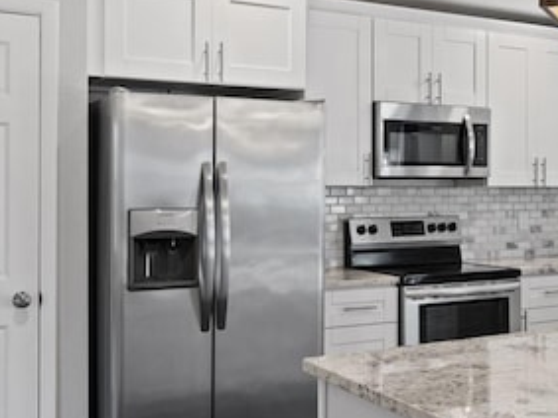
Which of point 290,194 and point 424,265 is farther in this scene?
point 424,265

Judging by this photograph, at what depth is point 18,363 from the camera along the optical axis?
3662 millimetres

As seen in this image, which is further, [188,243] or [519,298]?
[519,298]

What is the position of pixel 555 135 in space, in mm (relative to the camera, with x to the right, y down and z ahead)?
(1698, -457, 5151)

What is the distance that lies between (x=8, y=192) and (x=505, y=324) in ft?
8.35

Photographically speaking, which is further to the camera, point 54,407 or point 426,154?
point 426,154

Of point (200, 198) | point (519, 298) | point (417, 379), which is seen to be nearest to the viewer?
point (417, 379)

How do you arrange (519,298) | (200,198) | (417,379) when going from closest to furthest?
1. (417,379)
2. (200,198)
3. (519,298)

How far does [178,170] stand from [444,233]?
6.73 ft

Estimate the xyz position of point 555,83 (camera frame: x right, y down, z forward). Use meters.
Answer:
(1.70, -0.77, 5.14)

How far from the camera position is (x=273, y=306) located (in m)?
3.84

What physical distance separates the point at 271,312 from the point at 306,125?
840 millimetres

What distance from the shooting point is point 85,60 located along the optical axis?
12.3 feet

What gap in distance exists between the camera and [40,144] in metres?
3.66

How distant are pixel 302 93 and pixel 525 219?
1.98m

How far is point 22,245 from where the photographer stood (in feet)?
12.0

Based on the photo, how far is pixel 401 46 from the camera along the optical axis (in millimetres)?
4731

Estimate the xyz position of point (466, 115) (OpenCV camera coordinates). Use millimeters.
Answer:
(1060, -533, 4811)

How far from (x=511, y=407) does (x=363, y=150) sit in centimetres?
299

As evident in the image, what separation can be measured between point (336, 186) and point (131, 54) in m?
1.43

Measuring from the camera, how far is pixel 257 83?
13.5 ft

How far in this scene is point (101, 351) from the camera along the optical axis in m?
3.74

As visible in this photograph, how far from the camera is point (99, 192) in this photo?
3751 mm
